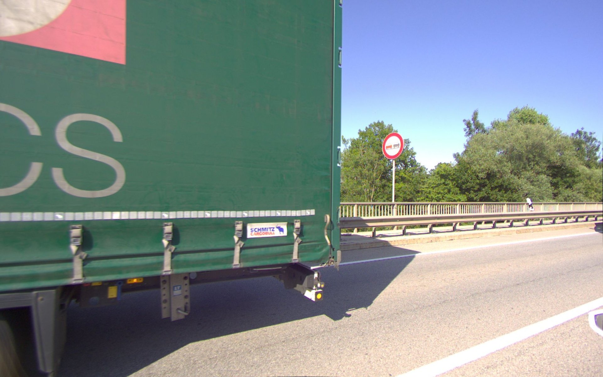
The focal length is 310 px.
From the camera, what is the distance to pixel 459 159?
138 feet

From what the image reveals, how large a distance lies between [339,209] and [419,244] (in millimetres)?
6410

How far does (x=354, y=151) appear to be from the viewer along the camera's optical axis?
3.25 metres

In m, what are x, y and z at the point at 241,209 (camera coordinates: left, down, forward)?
(0.53, 0.15, 2.66)

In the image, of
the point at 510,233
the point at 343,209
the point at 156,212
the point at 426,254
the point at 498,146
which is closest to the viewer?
the point at 156,212

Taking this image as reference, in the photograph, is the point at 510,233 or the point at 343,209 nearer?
the point at 343,209

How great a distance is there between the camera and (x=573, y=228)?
13532 mm

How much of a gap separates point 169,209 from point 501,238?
11.2m

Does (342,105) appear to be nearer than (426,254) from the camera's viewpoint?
Yes

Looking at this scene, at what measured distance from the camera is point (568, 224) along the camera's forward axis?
1510cm

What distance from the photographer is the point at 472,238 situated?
10.1m

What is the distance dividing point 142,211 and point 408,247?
732 centimetres

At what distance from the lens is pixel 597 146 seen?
5232 cm

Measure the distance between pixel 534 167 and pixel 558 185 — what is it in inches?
144

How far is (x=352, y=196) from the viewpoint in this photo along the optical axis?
326 cm

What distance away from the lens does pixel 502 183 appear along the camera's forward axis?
38.6 meters

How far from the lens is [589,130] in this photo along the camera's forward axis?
54.2m

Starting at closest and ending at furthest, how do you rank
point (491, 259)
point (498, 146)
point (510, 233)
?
point (491, 259)
point (510, 233)
point (498, 146)

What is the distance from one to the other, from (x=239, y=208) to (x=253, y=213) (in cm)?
13

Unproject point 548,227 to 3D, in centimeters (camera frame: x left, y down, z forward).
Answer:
(-1073, 156, 1355)

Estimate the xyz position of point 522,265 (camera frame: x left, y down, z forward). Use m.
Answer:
(-4.61, 1.51, 6.52)

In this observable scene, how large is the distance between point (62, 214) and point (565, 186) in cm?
4877

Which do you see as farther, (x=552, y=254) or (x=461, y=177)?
(x=461, y=177)
